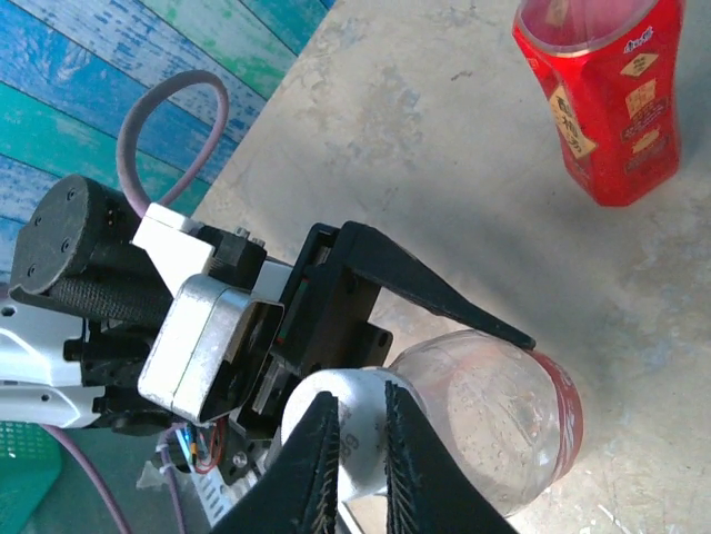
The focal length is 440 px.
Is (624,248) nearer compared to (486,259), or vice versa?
(624,248)

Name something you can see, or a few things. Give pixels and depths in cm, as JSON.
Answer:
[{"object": "red-and-yellow bottle", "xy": [604, 100], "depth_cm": 20.9}, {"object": "white cap", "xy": [360, 416], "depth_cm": 9.8}]

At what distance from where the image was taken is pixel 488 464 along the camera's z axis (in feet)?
0.453

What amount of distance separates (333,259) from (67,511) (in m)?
0.648

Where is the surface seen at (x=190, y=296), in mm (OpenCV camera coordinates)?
(-51, 10, 133)

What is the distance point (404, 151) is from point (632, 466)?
0.322 m

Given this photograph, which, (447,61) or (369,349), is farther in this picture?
(447,61)

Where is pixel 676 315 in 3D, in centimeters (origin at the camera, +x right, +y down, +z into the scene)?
(20.8, 3.3, 28.0)

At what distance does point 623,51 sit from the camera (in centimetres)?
18.3

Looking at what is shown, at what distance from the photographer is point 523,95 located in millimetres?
384

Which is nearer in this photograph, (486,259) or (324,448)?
(324,448)

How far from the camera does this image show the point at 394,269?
17.9 centimetres

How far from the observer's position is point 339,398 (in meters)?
0.101

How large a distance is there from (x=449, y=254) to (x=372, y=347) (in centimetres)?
18.7

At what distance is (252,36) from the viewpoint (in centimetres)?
60.6

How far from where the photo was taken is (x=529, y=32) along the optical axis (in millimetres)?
198

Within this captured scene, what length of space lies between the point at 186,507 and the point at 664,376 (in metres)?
0.488

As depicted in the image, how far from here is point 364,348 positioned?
22.1cm
